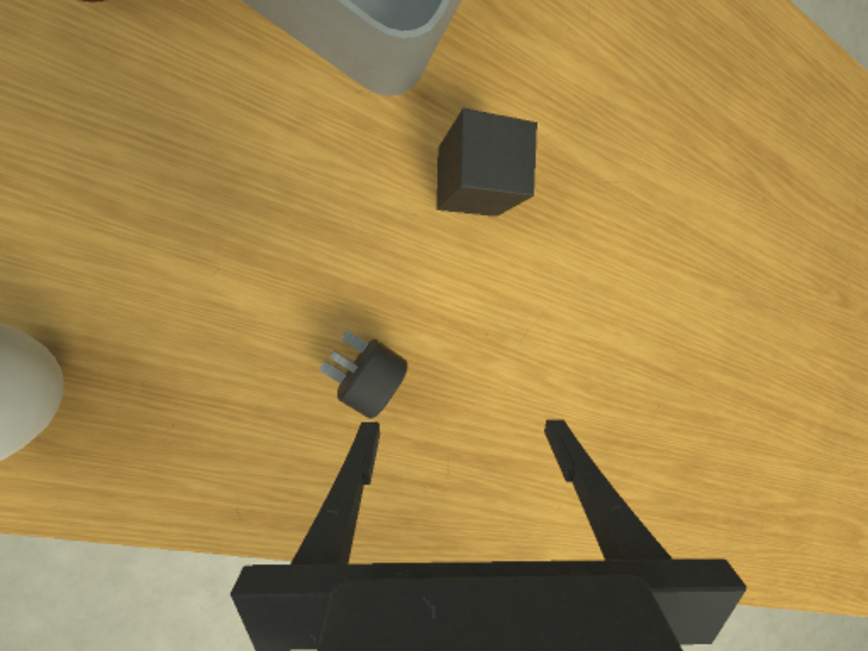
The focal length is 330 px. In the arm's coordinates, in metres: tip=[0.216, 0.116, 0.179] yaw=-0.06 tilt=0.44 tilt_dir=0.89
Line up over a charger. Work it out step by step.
Charger: pixel (370, 377)
Going straight down, the gripper lands at: (406, 369)
Gap right in the image ≈ -0.027 m
Gap up in the image ≈ 0.006 m (measured in the arm's xy plane; from this camera angle, the point appears below the landing spot)
Image right, in the arm's axes = (cos(yaw), sin(yaw)) = (cos(-0.06), sin(-0.06)) = (0.998, -0.060)
Image up, in the arm's axes = (-sin(yaw), cos(yaw)) = (0.060, 0.998)
Move = gap right · image right + gap up · image up = -0.027 · (0.998, -0.060) + 0.006 · (0.060, 0.998) = (-0.027, 0.008) m
Target = tip + move = (0.216, 0.116) + (-0.027, 0.008) = (0.189, 0.124) m
Distance to move = √((-0.027)² + 0.008²) = 0.028 m
Lined up before the move (within 0.02 m)? 0.028 ≥ 0.02, so no
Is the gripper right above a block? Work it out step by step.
Block: pixel (485, 163)
Going straight down, the gripper lands at: (406, 369)
Gap right in the image ≈ 0.035 m
Gap up in the image ≈ 0.117 m
Image right, in the arm's axes = (cos(yaw), sin(yaw)) = (cos(-0.06), sin(-0.06)) = (0.998, -0.060)
Image up, in the arm's axes = (-sin(yaw), cos(yaw)) = (0.060, 0.998)
Move = gap right · image right + gap up · image up = 0.035 · (0.998, -0.060) + 0.117 · (0.060, 0.998) = (0.042, 0.115) m
Target = tip + move = (0.216, 0.116) + (0.042, 0.115) = (0.258, 0.231) m
Distance to move = √(0.042² + 0.115²) = 0.122 m
Lined up (within 0.02 m)? 0.122 ≥ 0.02, so no
